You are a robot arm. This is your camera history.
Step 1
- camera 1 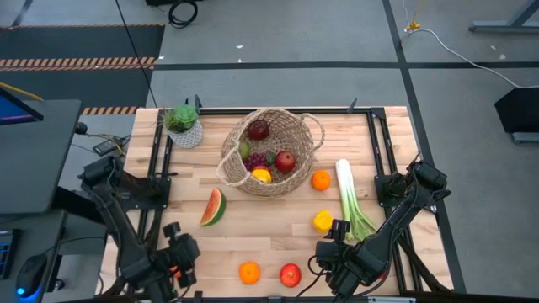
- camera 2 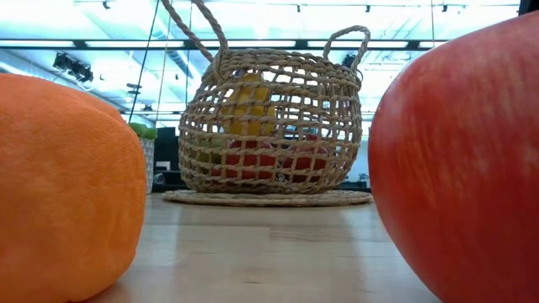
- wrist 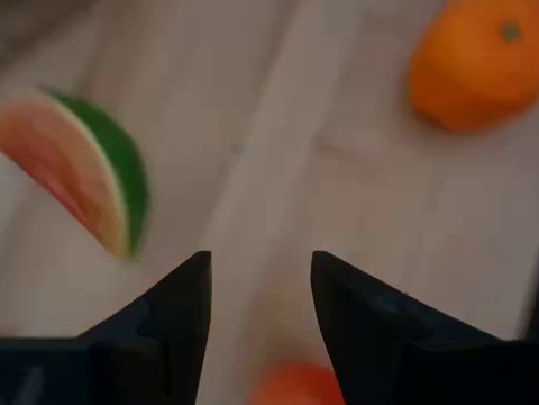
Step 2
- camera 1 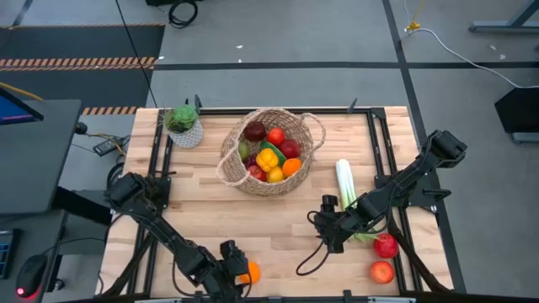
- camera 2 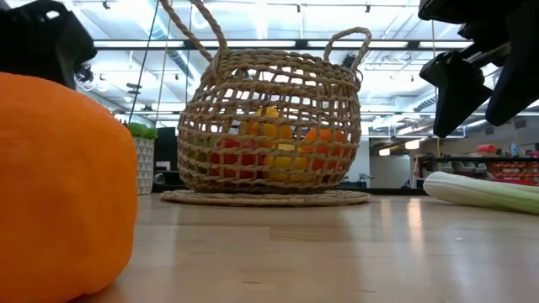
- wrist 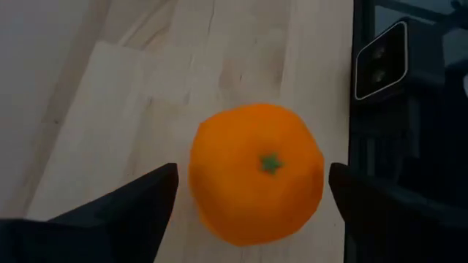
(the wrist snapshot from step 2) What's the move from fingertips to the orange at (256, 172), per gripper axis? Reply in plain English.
1 millimeter to the left, 2 millimeters up and 1 millimeter back in the hand's frame.
